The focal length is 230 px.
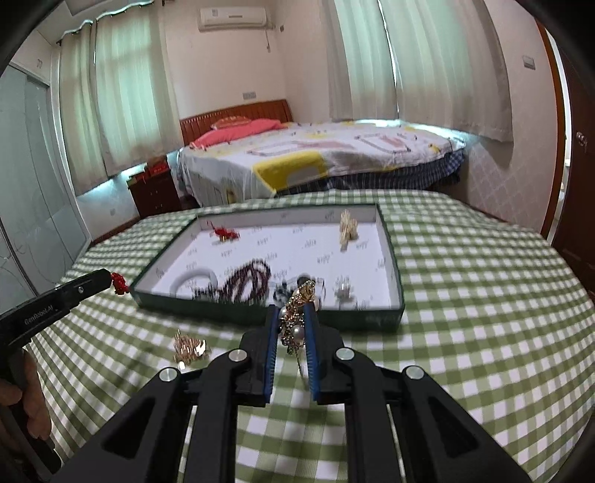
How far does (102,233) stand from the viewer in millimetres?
2001

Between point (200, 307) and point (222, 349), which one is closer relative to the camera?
point (222, 349)

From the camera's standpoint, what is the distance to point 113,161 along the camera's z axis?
1.677 metres

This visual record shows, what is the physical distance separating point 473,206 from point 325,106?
1.786 m

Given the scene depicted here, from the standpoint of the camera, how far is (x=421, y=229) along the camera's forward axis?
1.060 ft

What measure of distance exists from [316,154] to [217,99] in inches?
92.14

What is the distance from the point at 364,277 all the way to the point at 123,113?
2.692 metres

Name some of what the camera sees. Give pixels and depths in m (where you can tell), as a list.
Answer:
- green checked tablecloth (483, 297)
- tray (396, 282): 0.204 m
- gold coin ornament (190, 347): 0.205 m
- red knot (225, 233): 0.378 m
- white bangle (193, 278)

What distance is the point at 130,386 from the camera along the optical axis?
0.167 m

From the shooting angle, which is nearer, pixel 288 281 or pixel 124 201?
pixel 288 281

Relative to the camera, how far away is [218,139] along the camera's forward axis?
1867 millimetres

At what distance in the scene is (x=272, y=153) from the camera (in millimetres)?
701

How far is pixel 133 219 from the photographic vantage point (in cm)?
217.5

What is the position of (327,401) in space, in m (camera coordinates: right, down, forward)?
(0.012, 0.047, 0.062)

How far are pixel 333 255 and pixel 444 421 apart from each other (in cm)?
26.6

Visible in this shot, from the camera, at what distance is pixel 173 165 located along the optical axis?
2.129 metres

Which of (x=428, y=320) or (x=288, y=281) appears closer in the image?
(x=428, y=320)

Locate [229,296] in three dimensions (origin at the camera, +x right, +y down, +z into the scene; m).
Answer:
(-0.072, 0.049, 0.262)
